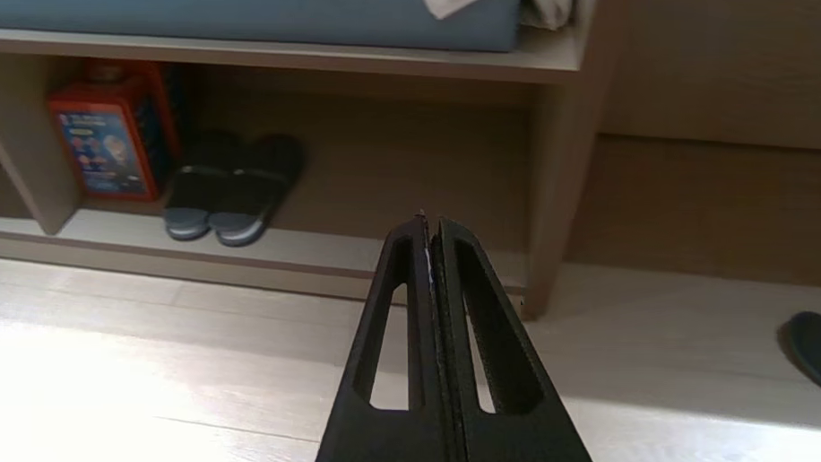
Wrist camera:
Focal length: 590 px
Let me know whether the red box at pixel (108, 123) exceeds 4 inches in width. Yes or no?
Yes.

